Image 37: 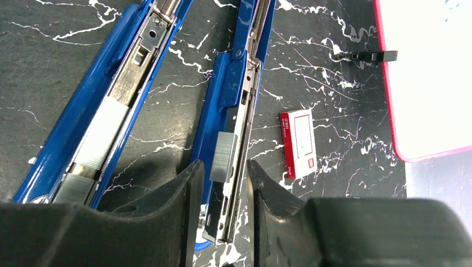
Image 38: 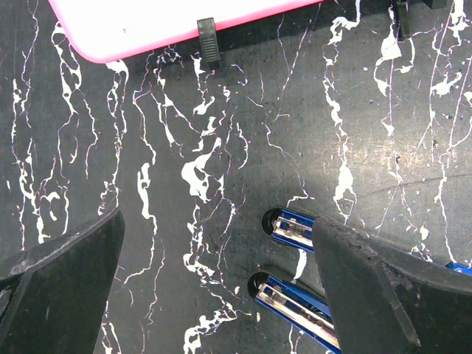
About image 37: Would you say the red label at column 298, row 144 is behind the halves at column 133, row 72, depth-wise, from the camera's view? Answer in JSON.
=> {"estimate": true}
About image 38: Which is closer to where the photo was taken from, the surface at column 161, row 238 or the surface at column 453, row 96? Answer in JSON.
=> {"estimate": "surface at column 453, row 96"}
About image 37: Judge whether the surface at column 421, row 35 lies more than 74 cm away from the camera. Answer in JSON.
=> {"estimate": false}
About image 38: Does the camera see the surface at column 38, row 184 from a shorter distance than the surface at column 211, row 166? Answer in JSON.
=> {"estimate": false}
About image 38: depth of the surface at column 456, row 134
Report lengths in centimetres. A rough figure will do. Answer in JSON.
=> {"estimate_cm": 24}
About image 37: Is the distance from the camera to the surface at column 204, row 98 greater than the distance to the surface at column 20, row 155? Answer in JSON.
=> {"estimate": true}
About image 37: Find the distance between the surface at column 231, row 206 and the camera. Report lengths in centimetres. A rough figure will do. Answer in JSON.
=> {"estimate_cm": 16}
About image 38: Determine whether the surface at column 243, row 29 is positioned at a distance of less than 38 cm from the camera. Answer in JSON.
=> {"estimate": true}
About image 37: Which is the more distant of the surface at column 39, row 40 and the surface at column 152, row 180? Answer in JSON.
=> {"estimate": "surface at column 152, row 180"}
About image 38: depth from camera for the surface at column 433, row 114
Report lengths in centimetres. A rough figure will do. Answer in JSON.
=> {"estimate_cm": 24}
